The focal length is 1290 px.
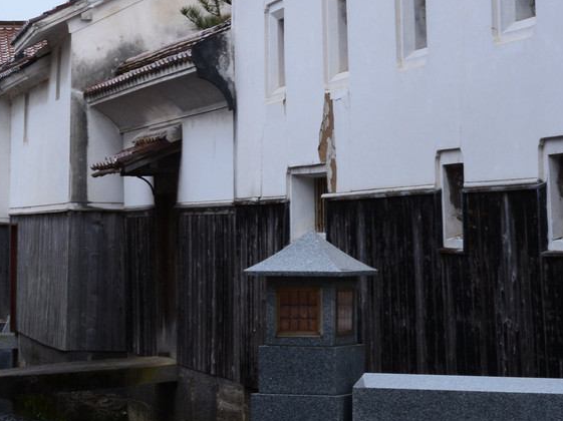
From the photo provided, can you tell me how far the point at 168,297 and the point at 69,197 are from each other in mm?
2922

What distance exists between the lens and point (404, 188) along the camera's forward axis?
13.4 m

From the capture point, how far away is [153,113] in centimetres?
2102

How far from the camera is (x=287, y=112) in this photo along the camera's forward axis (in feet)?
53.7

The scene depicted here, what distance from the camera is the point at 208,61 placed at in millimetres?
17748

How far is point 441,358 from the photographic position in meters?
12.7

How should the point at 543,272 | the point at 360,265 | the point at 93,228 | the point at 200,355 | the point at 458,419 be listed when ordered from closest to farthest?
the point at 458,419
the point at 360,265
the point at 543,272
the point at 200,355
the point at 93,228

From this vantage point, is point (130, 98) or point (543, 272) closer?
point (543, 272)

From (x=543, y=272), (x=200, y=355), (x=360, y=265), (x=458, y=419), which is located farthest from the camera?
(x=200, y=355)

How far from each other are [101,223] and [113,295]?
4.28ft

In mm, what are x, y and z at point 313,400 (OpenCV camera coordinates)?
(187, 1119, 7703)

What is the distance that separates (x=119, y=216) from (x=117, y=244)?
1.65ft

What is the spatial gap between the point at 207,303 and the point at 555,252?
8.94 m

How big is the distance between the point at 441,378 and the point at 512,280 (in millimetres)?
4063

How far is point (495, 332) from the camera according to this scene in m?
11.7

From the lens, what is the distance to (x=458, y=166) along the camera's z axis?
1270cm

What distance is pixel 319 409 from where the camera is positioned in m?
7.66

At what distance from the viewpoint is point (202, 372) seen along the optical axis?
1926cm

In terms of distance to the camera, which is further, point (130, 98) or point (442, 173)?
point (130, 98)

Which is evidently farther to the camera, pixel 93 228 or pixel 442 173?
pixel 93 228

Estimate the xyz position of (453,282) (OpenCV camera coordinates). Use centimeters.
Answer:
(164, 68, 1248)

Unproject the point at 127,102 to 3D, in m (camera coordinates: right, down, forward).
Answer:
(-2.55, -1.79, 21.33)

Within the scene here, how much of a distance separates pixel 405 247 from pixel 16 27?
4103cm
